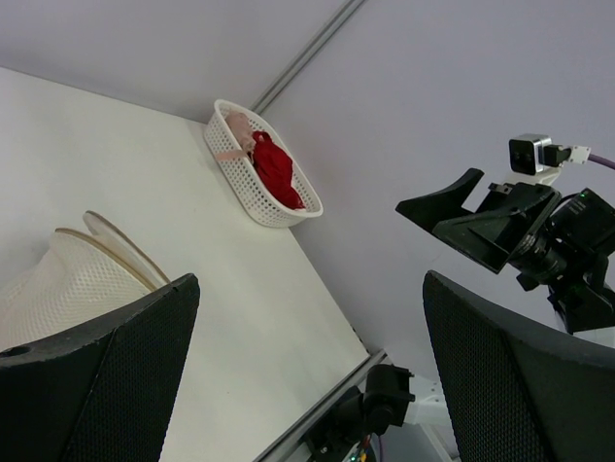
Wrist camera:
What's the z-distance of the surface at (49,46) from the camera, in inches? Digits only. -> 24.9
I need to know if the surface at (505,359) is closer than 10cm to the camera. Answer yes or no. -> Yes.
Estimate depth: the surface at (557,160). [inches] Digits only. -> 15.8
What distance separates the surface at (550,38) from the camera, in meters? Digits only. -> 0.738
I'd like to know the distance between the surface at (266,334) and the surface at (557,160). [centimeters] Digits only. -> 50.5
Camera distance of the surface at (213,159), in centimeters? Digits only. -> 90.2
